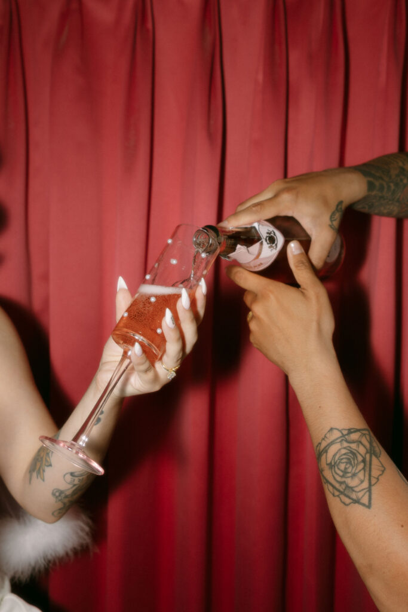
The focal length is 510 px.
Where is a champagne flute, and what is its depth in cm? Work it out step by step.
Location: (146, 323)
Endpoints: (67, 459), (201, 229)
Apparent span = sqrt((201 - 67)^2 + (459 - 229)^2) = 266 px
Real span: about 21.9 cm
Distance = focal length * real span / apparent span = 510 * 21.9 / 266 = 42.0 cm
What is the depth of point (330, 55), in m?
0.61
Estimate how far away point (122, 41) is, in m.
0.61
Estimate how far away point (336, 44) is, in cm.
61.2
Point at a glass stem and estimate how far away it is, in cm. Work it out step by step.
Location: (103, 400)
Endpoints: (78, 443), (129, 352)
Apparent span = sqrt((129 - 78)^2 + (443 - 352)^2) = 104 px
Real span: about 8.6 cm
Distance = focal length * real span / apparent span = 510 * 8.6 / 104 = 42.2 cm
